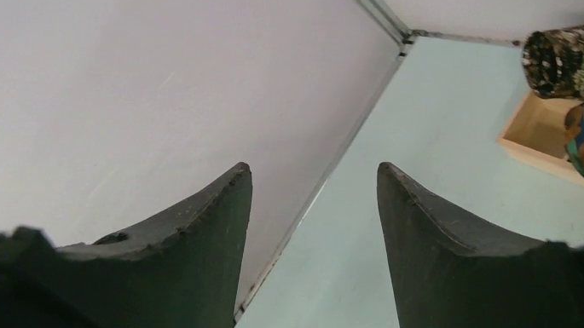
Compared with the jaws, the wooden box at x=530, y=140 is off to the right.
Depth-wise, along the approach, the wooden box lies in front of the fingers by 193 mm.
